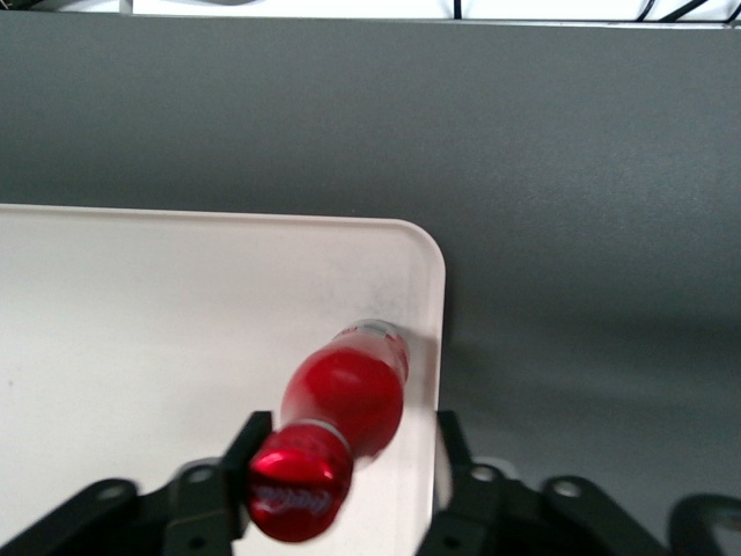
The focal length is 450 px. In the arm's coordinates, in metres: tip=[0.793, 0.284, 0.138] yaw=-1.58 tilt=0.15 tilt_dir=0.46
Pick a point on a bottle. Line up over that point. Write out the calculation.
Bottle: pixel (344, 400)
Where the gripper would land: (348, 431)
Gap right in the picture ≈ -0.003 m
Gap up in the picture ≈ 0.008 m
Picture right, in the arm's axes = (cos(yaw), sin(yaw)) = (cos(-1.58), sin(-1.58)) = (-0.009, -1.000)
Picture up, in the arm's axes = (-sin(yaw), cos(yaw)) = (1.000, -0.009)
Move = gap right × picture right + gap up × picture up = -0.003 × (-0.009, -1.000) + 0.008 × (1.000, -0.009) = (0.008, 0.003) m
New position = tip + move = (0.793, 0.284) + (0.008, 0.003) = (0.801, 0.287) m
Distance to move = √(0.008² + 0.003²) = 0.009 m
Already lined up (within 0.02 m)? 0.009 < 0.02, so yes
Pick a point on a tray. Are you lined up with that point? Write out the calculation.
Tray: pixel (173, 323)
Where the gripper would land: (348, 431)
Gap right in the picture ≈ -0.141 m
Gap up in the picture ≈ 0.025 m
Picture right, in the arm's axes = (cos(yaw), sin(yaw)) = (cos(-1.58), sin(-1.58)) = (-0.009, -1.000)
Picture up, in the arm's axes = (-sin(yaw), cos(yaw)) = (1.000, -0.009)
Move = gap right × picture right + gap up × picture up = -0.141 × (-0.009, -1.000) + 0.025 × (1.000, -0.009) = (0.026, 0.141) m
New position = tip + move = (0.793, 0.284) + (0.026, 0.141) = (0.819, 0.425) m
Distance to move = √(0.026² + 0.141²) = 0.143 m
Lined up (within 0.02 m)? 0.143 ≥ 0.02, so no
